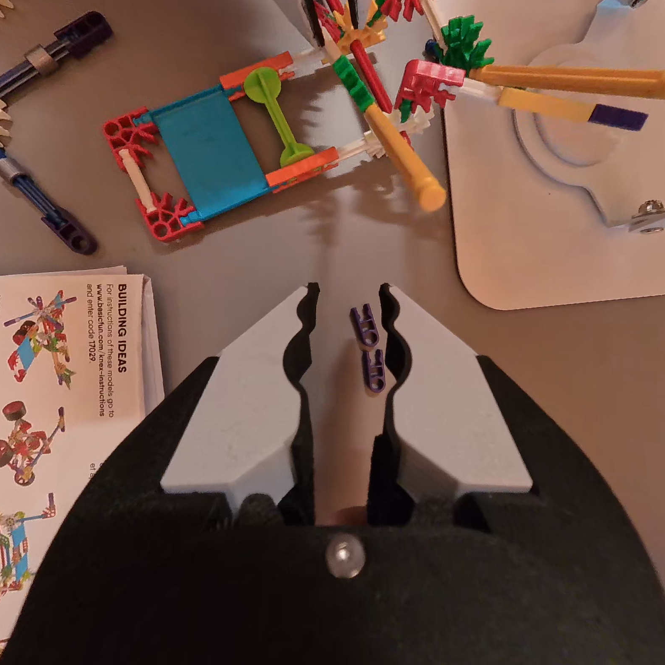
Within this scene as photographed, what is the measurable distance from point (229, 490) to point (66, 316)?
0.138 meters

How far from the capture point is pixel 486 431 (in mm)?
72

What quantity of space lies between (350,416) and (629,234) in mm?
211

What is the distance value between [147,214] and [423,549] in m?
0.180

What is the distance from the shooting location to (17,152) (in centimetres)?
16.8

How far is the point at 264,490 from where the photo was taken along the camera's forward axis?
69mm

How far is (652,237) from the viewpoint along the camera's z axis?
207 millimetres

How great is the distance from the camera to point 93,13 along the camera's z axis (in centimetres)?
16.3

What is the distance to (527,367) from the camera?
203mm

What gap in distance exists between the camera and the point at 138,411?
159 millimetres

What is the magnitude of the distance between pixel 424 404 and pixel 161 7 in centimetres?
23.3

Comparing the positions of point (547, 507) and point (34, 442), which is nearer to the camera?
point (547, 507)

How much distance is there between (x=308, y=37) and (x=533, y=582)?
0.185 meters

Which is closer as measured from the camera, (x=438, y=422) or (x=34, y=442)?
(x=438, y=422)

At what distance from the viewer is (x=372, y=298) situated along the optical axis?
0.627 feet

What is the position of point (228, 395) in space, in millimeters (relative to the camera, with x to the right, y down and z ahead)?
(-24, 15, 82)

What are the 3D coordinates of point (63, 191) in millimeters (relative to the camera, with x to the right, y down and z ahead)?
(-130, -69, 171)

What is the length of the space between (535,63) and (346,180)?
13.5cm

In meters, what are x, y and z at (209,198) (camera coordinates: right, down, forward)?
(-0.061, -0.068, 0.172)

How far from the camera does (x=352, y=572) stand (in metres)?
0.054
